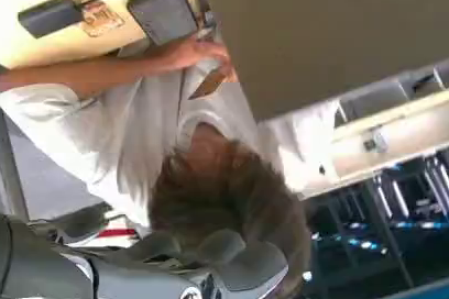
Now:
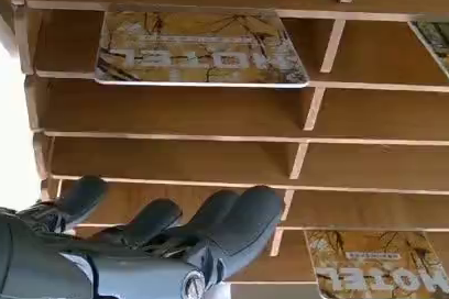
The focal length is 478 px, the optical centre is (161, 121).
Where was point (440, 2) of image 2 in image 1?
out of view
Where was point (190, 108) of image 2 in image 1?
out of view
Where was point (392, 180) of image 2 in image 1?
out of view
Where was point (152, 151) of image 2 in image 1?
out of view
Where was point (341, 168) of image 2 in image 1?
out of view
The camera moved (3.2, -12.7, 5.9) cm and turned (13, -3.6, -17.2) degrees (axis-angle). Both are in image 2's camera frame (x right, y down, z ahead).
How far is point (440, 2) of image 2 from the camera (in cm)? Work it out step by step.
Same point in image 1: out of view, so can't triangulate
Depth ~ 14.9 cm
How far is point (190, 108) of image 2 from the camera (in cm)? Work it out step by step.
Same point in image 1: out of view, so can't triangulate
Depth ~ 18.4 cm
